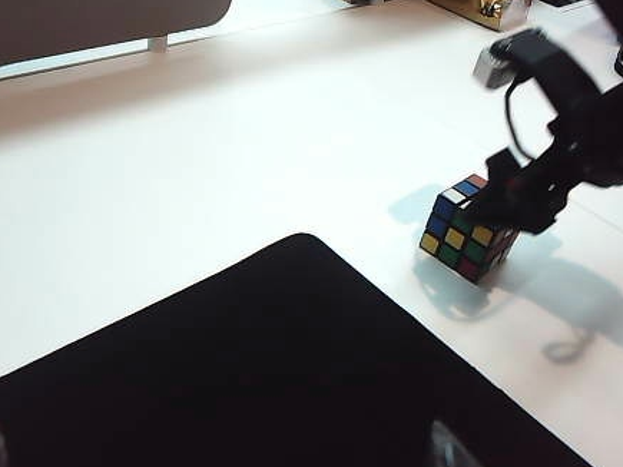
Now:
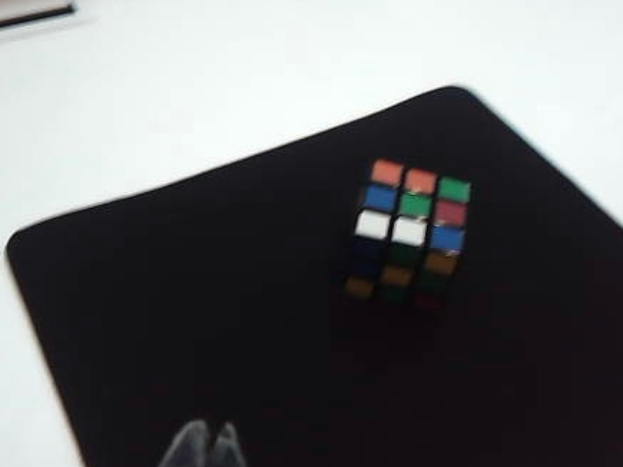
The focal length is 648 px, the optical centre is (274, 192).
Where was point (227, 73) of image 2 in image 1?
[79, 240]
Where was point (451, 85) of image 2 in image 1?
[300, 232]
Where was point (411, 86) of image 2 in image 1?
[262, 237]
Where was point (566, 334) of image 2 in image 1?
out of view
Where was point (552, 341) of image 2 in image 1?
out of view
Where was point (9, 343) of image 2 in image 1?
out of view
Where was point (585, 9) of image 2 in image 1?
[409, 151]
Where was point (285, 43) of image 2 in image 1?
[139, 204]
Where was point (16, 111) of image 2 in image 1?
out of view
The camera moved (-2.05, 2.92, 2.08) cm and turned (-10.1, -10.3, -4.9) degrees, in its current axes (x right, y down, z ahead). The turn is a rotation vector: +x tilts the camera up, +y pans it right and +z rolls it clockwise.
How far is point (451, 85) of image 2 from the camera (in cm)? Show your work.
In image 1: (300, 232)
Lens distortion: small
Without the rotation = (300, 232) rotated by (10.1, 10.3, 4.9) degrees = (421, 124)
Disparity in y = 124 - 85 = 39 px
Pixels from centre = 124 - 192 = -68 px
Depth = (focal length · move down - pixels from centre · move ahead) / disparity = (648 · 2.92 - (-68) · 2.08) / 39 = (1892.16 - (-141.44)) / 39 = 2033.6 / 39 = 52.1 cm
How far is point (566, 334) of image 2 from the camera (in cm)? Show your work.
In image 1: out of view, so can't triangulate
Depth by eye ≈ 37.9 cm
